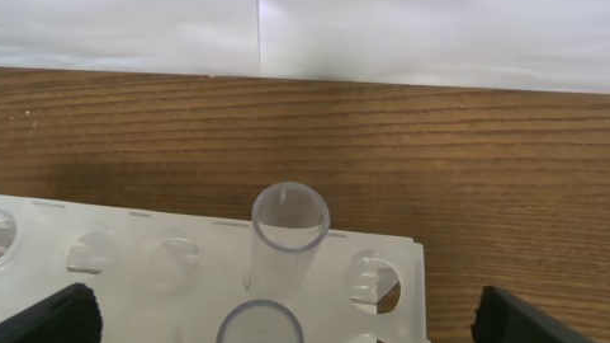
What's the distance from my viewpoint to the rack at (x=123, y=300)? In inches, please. 4.8 inches
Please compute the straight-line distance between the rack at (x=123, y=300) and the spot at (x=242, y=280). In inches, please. 1.4 inches
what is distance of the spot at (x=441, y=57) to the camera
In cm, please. 26.5 centimetres
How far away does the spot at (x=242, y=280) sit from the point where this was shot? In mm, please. 127 millimetres
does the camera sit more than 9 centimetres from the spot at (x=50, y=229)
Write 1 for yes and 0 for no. 1
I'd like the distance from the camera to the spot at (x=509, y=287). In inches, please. 8.8 inches
